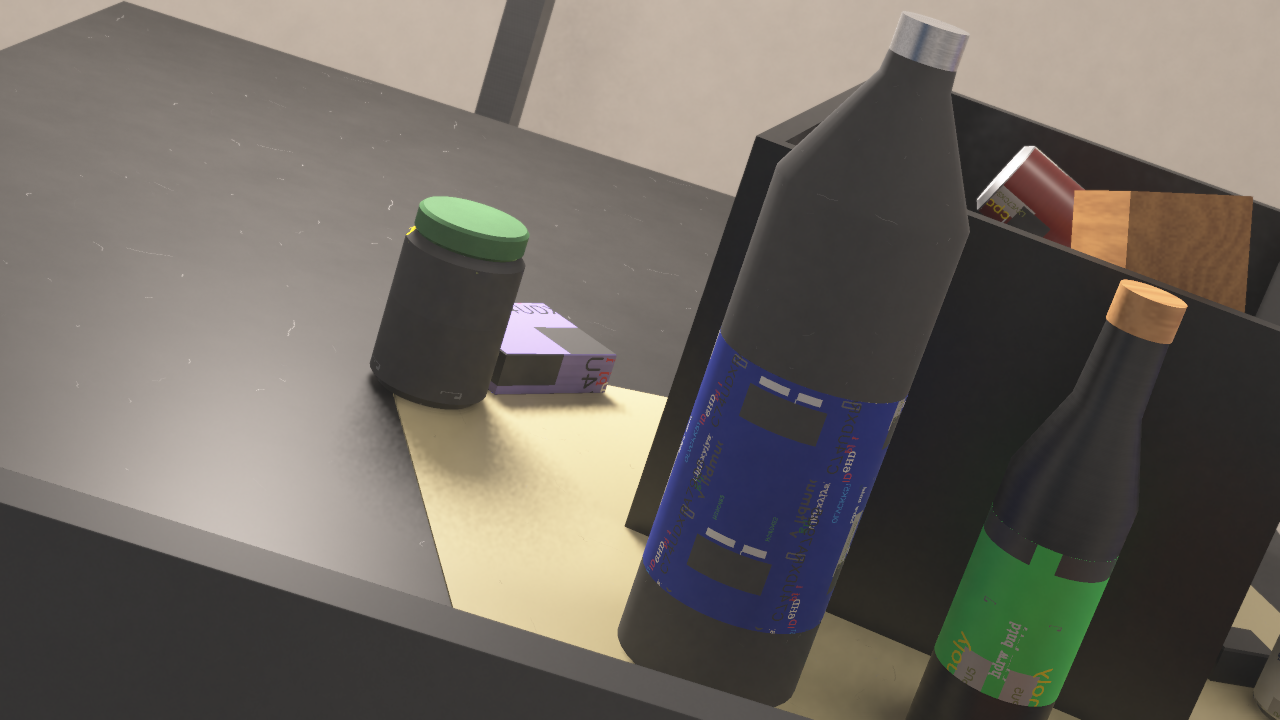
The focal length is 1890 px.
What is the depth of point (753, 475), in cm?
81.3
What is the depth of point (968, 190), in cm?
129.4
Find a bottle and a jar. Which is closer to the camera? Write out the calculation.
Bottle: pixel (1053, 531), depth ≈ 82.2 cm
Jar: pixel (450, 303), depth ≈ 104.4 cm
Comparison: 82.2 < 104.4
Closer: bottle
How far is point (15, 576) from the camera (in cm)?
52.4
